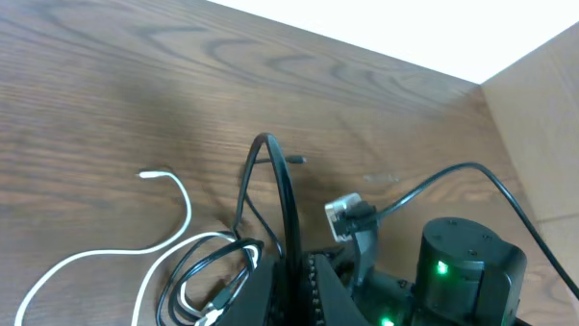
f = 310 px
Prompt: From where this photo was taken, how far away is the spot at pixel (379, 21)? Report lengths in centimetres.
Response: 61.8

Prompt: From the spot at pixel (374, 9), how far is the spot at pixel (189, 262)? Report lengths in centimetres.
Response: 53.9

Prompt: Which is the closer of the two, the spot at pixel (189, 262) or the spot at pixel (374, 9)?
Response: spot at pixel (189, 262)

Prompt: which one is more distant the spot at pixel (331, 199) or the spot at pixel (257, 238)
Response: spot at pixel (331, 199)

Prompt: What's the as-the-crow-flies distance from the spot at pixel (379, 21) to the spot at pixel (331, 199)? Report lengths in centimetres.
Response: 38.3

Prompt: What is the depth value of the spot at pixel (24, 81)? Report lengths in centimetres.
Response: 34.1

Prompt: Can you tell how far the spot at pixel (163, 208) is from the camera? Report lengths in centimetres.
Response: 36.0

